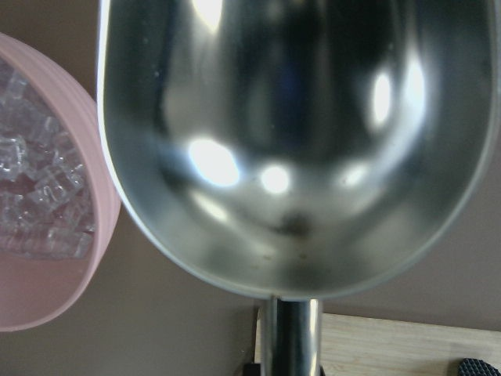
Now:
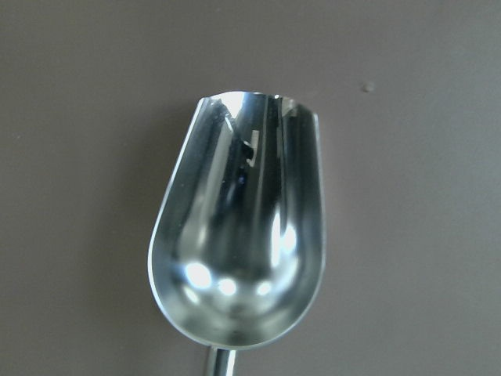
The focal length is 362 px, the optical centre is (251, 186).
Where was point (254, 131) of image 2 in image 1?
out of view
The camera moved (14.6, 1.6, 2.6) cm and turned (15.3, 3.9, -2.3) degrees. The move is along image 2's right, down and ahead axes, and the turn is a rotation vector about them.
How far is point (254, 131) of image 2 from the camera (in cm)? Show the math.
In image 1: out of view, so can't triangulate
Estimated depth ≈ 22.7 cm
